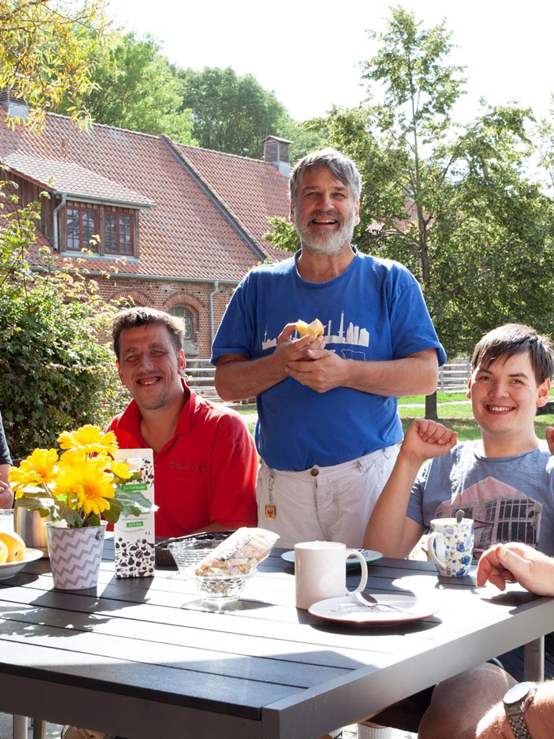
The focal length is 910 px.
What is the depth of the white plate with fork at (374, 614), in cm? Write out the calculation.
Edge pixels: (309, 614), (439, 607)
Real size ~ 26.6 cm
Apparent size = sqrt((439 - 309)**2 + (614 - 607)**2) = 130 px
Depth = focal length * real size / apparent size = 910 * 26.6 / 130 = 186.2 cm
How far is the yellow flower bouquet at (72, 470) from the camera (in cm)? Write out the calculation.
Edge pixels: (16, 503), (118, 447)
Real size ~ 27.0 cm
Apparent size = sqrt((118 - 16)**2 + (503 - 447)**2) = 116 px
Depth = focal length * real size / apparent size = 910 * 27.0 / 116 = 211.8 cm
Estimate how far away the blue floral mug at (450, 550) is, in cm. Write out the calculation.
Edge pixels: (450, 517), (450, 576)
Real size ~ 14.5 cm
Apparent size = 576 - 517 = 59 px
Depth = focal length * real size / apparent size = 910 * 14.5 / 59 = 223.6 cm
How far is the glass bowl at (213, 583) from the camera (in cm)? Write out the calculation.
Edge pixels: (171, 542), (238, 598)
Real size ~ 19.4 cm
Apparent size = sqrt((238 - 171)**2 + (598 - 542)**2) = 87 px
Depth = focal length * real size / apparent size = 910 * 19.4 / 87 = 202.9 cm
